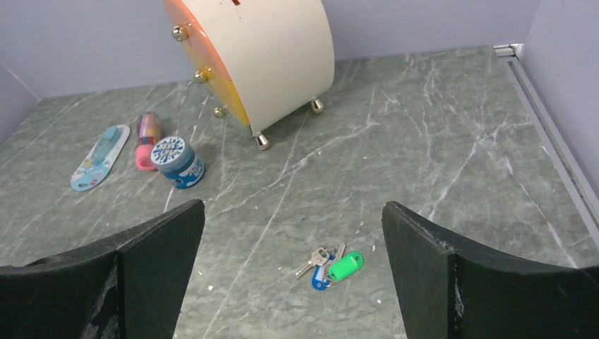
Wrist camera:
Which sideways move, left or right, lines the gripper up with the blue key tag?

Right

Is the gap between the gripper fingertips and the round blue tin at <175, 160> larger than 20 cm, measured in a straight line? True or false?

True

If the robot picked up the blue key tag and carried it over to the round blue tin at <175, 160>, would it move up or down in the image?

Up

